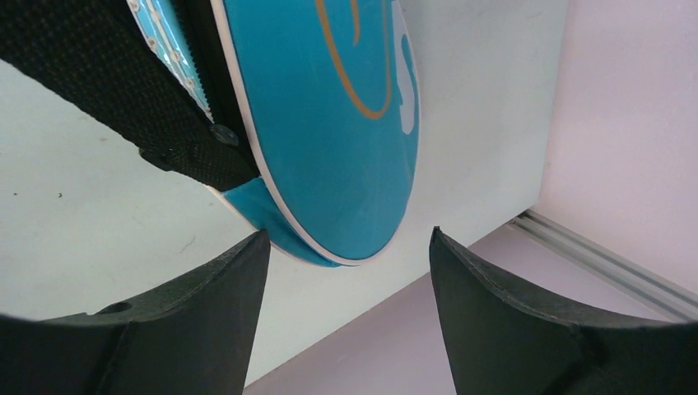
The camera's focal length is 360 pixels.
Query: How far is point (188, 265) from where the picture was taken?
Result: About 29.8 cm
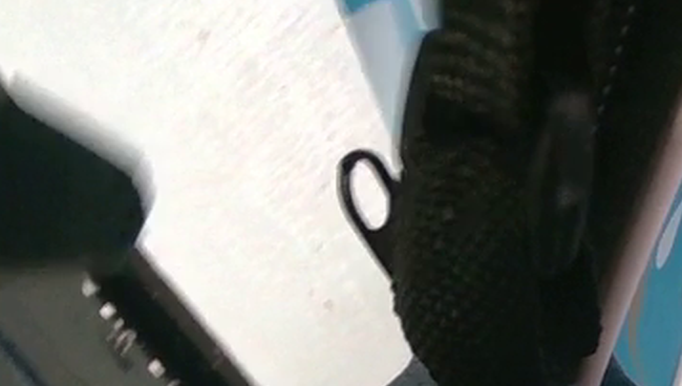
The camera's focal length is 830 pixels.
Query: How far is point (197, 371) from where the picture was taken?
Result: About 39.7 cm
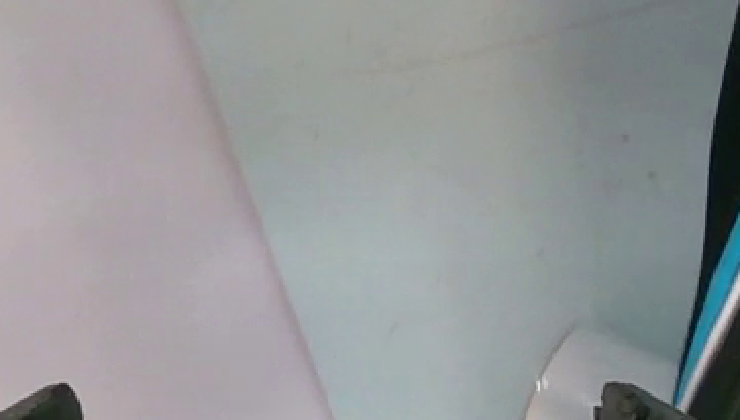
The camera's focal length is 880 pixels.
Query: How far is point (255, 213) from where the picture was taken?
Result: About 53.5 cm
